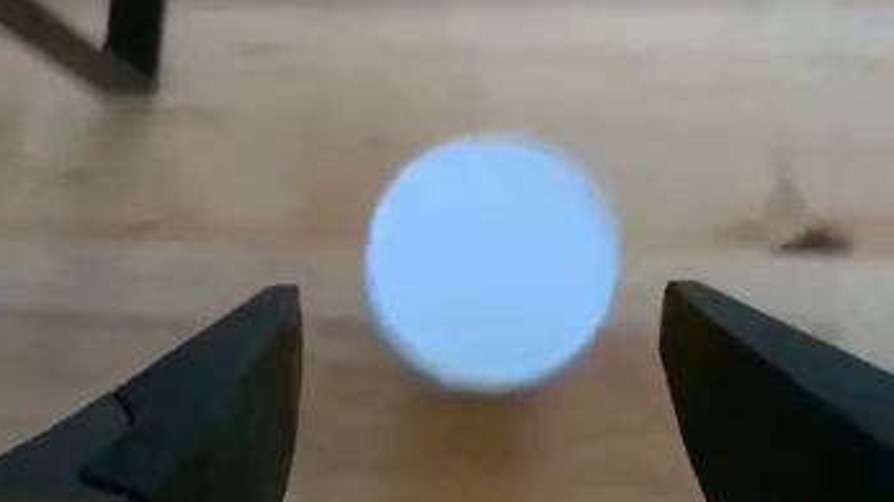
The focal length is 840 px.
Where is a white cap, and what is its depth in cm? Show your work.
Position in the image: (493, 253)
Opposite edges: (493, 135), (493, 390)
Size in pixels = 390 − 135 = 255 px
True size ≈ 2.6 cm
Distance from the camera = focal length × true size / size in pixels = 840 × 2.6 / 255 = 8.6 cm
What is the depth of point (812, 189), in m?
0.151
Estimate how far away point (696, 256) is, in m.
0.150
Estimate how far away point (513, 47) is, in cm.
16.1
